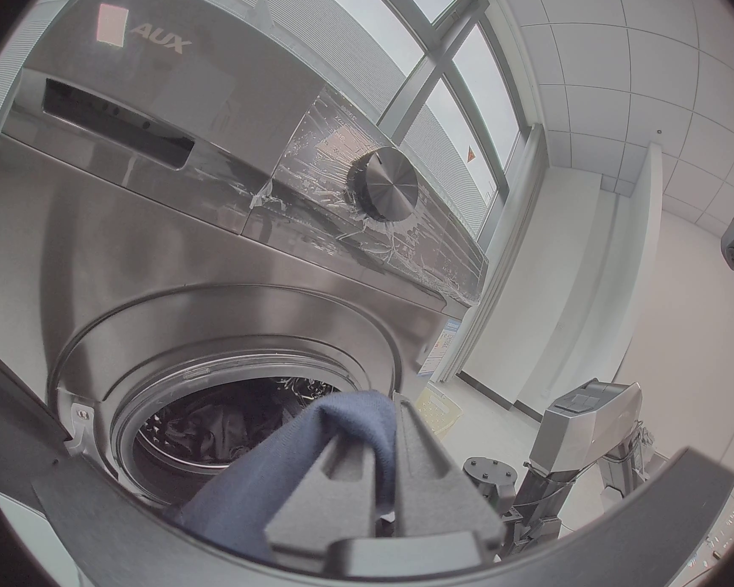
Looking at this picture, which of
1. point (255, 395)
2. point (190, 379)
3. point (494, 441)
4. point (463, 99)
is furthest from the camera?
point (494, 441)

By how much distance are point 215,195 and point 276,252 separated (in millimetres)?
53

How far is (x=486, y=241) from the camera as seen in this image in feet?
6.001

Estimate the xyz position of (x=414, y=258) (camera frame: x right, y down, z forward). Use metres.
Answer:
(0.047, -0.035, 0.214)

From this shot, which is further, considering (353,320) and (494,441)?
(494,441)

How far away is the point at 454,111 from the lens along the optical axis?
3.558 feet

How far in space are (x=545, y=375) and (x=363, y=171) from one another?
273.8 centimetres

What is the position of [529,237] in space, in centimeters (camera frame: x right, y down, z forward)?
(180.4, -60.4, 202.7)

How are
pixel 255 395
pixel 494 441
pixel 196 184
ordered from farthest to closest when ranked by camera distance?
pixel 494 441
pixel 255 395
pixel 196 184

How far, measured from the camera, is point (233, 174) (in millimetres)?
102

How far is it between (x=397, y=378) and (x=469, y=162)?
5.597 ft

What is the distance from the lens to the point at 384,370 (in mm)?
292

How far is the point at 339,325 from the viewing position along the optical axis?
0.215 metres

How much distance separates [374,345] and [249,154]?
0.220 m

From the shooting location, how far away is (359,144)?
142 millimetres

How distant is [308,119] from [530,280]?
101.09 inches

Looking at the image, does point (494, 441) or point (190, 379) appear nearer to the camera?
point (190, 379)

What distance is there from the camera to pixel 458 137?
121.1cm

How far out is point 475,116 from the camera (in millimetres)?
1148

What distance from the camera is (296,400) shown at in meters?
0.543

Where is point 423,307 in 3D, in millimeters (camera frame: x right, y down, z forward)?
(71, 18, 273)

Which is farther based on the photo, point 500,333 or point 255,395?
point 500,333

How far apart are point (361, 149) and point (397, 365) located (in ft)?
0.873
